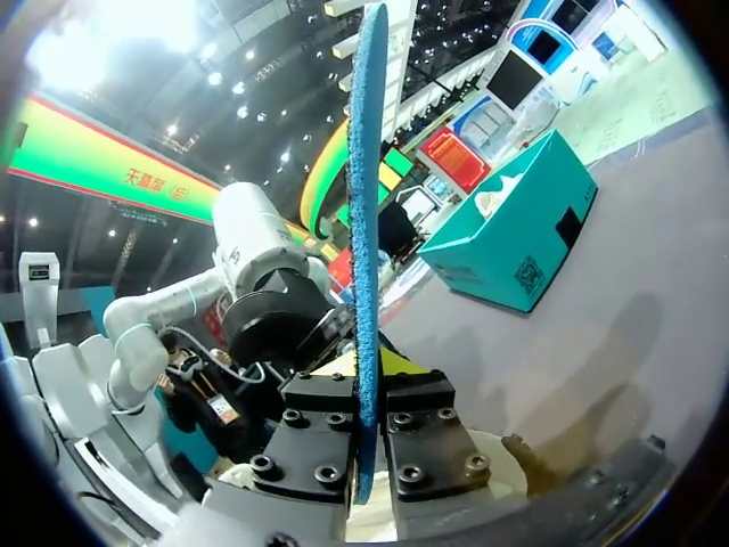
The camera sees pixel 296,190 at a depth of 7.96 metres.
The camera's distance to pixel 302,187 is greater than its distance to pixel 522,326 by 7.75 metres.
The estimated depth of pixel 256,105 from the camera is 4.77 metres.
Of pixel 529,421 and pixel 281,92, the one in front from the camera's view is pixel 529,421.
From where the picture was taken, pixel 311,230 is about 8.34 metres away.
The actual distance between pixel 522,326 and pixel 529,421 is close to 0.15 metres.
